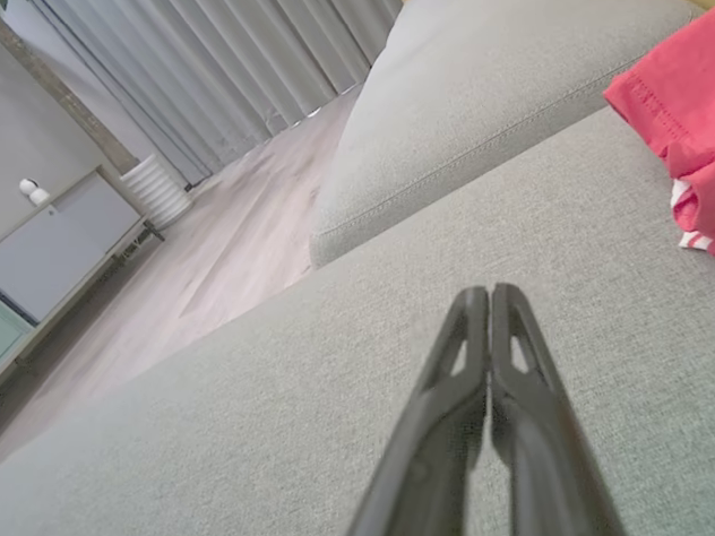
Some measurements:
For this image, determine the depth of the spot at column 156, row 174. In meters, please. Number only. 3.56
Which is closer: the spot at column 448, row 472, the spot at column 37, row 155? spot at column 448, row 472
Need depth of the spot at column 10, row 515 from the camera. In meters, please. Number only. 0.47
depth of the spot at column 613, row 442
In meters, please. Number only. 0.17
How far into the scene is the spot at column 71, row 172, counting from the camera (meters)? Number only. 3.54
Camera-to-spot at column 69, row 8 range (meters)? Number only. 3.89
